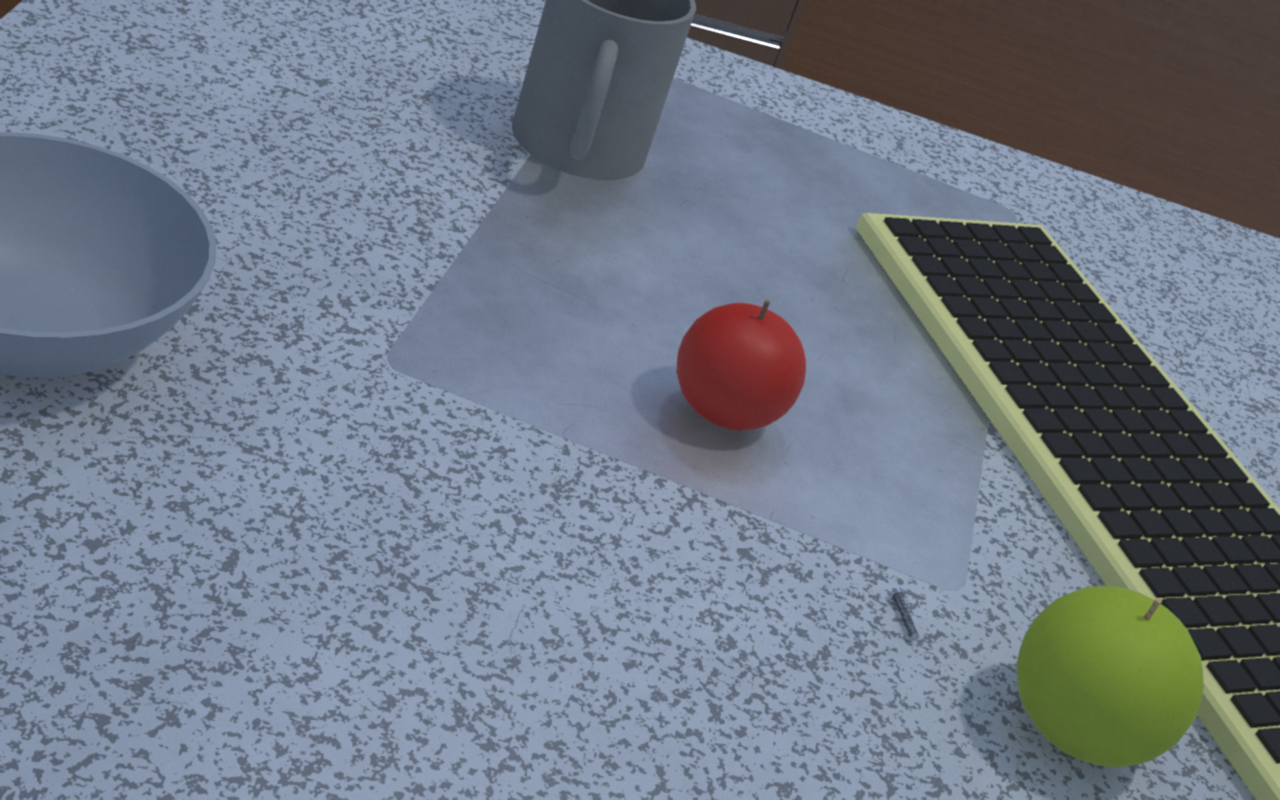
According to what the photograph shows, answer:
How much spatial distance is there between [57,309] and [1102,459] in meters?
0.500

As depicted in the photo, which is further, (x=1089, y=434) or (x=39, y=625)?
(x=1089, y=434)

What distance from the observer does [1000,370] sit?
879mm

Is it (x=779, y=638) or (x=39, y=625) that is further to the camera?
(x=779, y=638)

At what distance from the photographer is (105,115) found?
85.7cm

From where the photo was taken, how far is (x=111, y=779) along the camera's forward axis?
0.552 metres

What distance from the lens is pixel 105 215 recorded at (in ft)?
2.451

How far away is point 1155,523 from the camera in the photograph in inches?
31.88

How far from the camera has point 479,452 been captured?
0.734 m

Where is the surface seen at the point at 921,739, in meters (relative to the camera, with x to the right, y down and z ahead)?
(0.113, 0.136, 0.674)

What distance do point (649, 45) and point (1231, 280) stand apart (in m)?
0.431

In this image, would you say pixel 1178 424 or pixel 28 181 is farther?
pixel 1178 424

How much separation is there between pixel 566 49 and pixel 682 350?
216mm

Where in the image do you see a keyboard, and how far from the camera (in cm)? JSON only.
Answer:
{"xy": [1109, 452], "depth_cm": 84.7}

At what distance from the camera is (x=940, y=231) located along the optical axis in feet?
3.220

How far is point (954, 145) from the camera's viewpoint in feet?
3.677

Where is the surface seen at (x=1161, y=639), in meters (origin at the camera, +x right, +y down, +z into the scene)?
(0.204, 0.094, 0.659)

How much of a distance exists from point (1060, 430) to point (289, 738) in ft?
1.444
